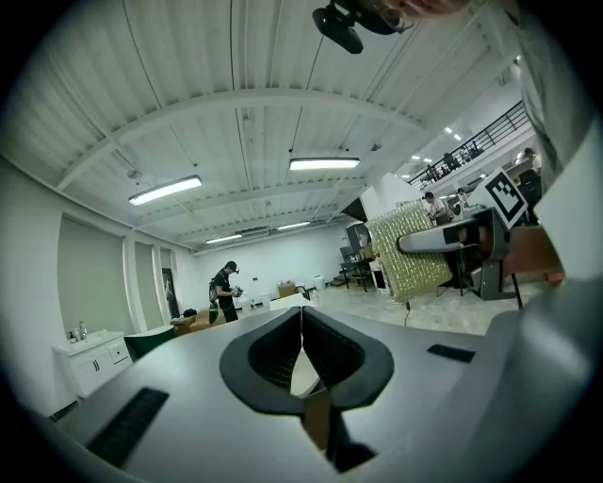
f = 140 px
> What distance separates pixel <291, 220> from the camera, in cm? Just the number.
474.9
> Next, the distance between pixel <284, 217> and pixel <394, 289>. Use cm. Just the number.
456.0
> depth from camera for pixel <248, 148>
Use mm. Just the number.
1710
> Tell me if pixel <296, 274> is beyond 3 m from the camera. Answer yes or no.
Yes
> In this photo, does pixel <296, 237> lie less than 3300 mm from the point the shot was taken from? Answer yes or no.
No
